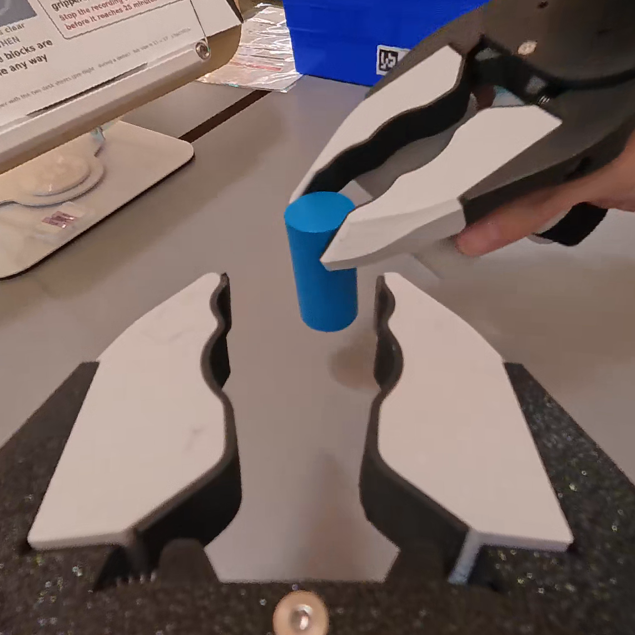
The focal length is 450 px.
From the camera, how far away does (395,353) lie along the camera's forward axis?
0.096 metres

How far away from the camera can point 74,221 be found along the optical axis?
0.365m

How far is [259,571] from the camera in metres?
0.198

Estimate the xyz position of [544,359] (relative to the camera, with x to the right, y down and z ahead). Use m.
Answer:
(0.131, 0.024, 0.264)

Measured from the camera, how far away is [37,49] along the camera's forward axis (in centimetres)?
27.2

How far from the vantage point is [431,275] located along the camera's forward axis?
315 mm

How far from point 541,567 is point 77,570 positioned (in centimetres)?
6.0

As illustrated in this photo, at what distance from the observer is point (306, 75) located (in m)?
0.556

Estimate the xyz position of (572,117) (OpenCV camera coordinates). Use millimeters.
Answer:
(83, -66, 150)

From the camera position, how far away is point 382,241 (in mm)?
167

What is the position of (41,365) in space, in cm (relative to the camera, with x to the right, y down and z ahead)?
(-17.5, 3.0, 27.8)

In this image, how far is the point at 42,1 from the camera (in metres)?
0.274

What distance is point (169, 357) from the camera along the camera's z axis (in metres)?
0.092
